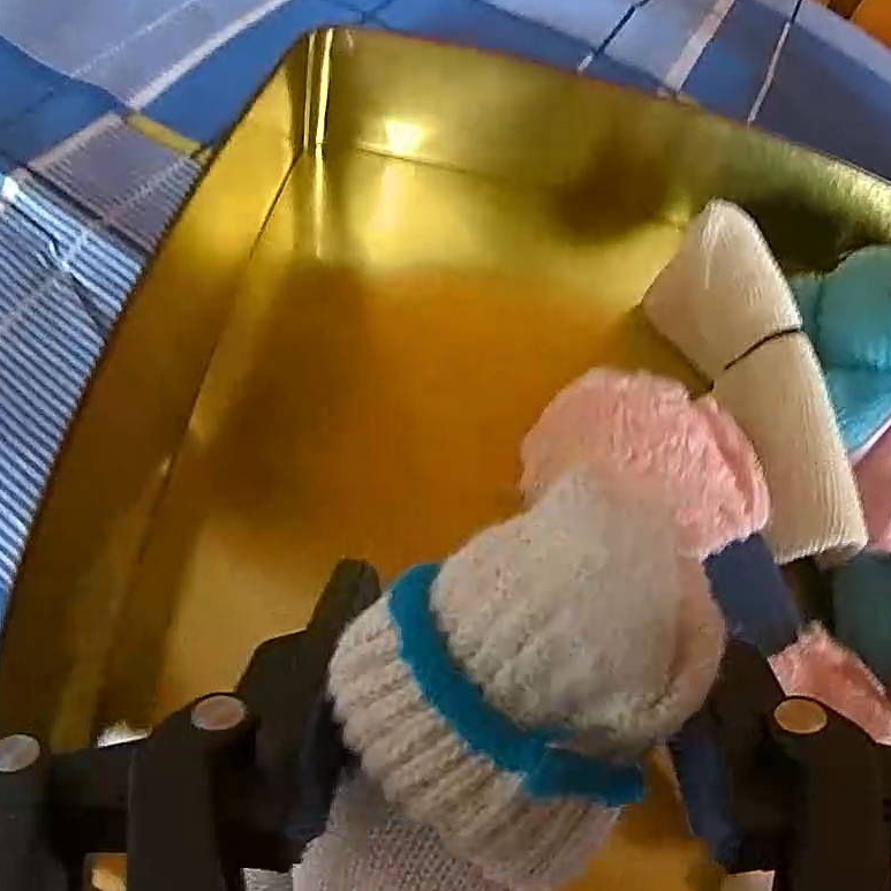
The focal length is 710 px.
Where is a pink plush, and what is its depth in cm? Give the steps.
Location: (632, 425)
Endpoints: (538, 418), (768, 498)
Apparent span = sqrt((768 - 538)^2 + (498 - 418)^2) = 244 px
Physical span: about 5.8 cm
Distance from the camera = focal length * physical span / apparent span = 710 * 5.8 / 244 = 16.9 cm
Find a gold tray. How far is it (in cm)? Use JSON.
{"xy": [421, 233], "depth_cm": 22.4}
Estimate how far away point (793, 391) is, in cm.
17.5
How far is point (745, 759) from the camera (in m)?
0.074
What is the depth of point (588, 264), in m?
0.233
